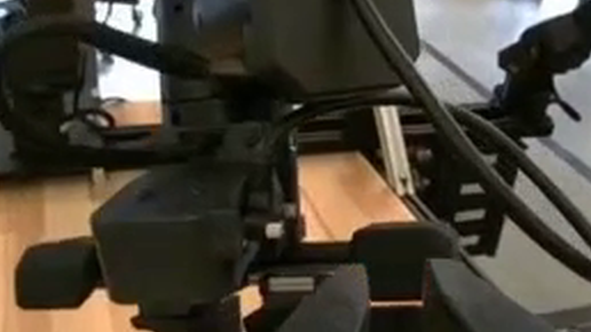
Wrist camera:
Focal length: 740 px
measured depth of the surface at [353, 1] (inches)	9.4
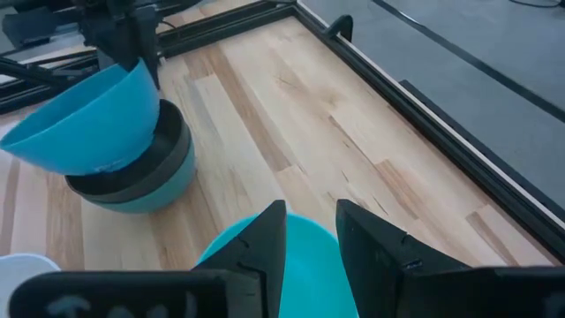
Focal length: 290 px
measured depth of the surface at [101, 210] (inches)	15.6
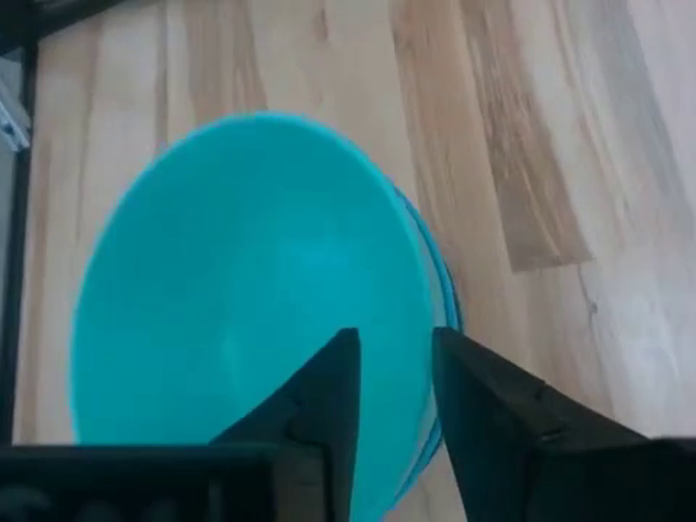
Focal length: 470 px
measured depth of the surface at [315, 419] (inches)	2.5
